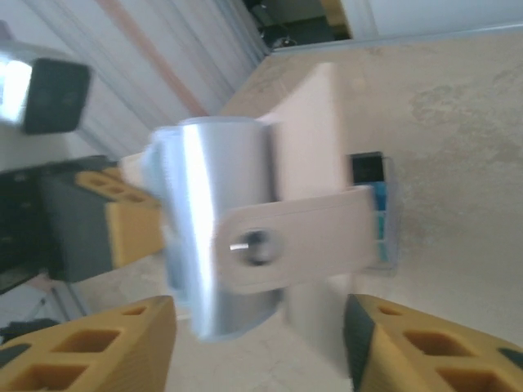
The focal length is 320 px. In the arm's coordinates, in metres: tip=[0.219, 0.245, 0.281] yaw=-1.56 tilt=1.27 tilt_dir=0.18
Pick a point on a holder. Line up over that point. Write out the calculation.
Holder: at (302, 139)
Spot straight below the gripper: (261, 310)
Gap right in the image ~ 0.022 m
Gap up in the image ~ 0.058 m
Image right, in the arm's axes = (cos(yaw), sin(yaw)) = (cos(-1.56), sin(-1.56)) = (0.011, -1.000)
Image up, in the arm's axes = (-sin(yaw), cos(yaw)) = (1.000, 0.011)
Move = gap right * image right + gap up * image up = 0.022 * (0.011, -1.000) + 0.058 * (1.000, 0.011) = (0.058, -0.021) m
Target = tip + move = (0.219, 0.245) + (0.058, -0.021) = (0.277, 0.224) m
Length of the move = sqrt(0.058**2 + (-0.021)**2) = 0.062 m
Lined up before the move (within 0.02 m)? 0.062 >= 0.02, so no
